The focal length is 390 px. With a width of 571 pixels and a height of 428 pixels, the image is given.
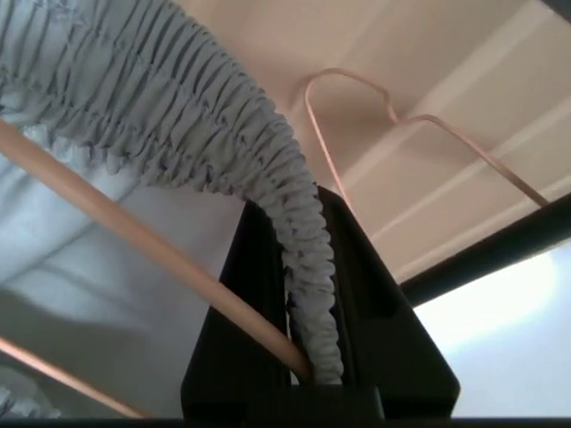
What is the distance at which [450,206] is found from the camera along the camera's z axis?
2.421ft

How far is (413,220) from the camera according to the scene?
0.758 meters

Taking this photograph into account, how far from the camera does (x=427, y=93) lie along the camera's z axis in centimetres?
47.0

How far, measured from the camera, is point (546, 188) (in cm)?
70.6

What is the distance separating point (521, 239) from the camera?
0.229 m

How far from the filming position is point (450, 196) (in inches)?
27.90

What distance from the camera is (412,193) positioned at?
672 millimetres

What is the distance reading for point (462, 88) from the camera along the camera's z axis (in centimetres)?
47.0

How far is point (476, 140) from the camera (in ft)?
1.881
